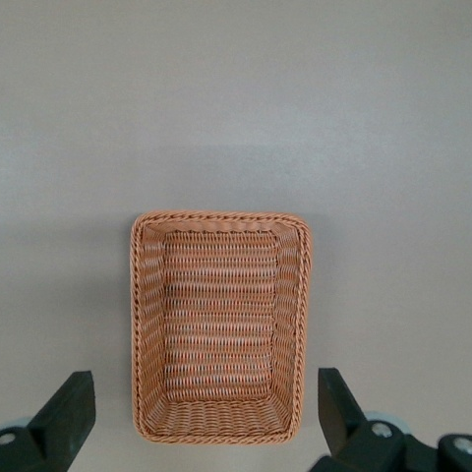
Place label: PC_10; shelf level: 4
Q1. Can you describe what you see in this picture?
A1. An empty, orange-brown woven basket sits on a plain grey surface, with two black gripper fingers at the bottom corners.

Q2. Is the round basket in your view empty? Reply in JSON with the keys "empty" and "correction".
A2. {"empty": true, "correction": "The basket is rectangular, not round."}

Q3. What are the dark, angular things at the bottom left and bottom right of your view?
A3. They look like the fingers of your gripper.

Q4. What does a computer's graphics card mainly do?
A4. It mainly renders the images and video that are shown on a display.

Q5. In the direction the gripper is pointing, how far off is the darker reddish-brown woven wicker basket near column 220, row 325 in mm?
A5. 410

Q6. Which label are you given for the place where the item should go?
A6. PC_10

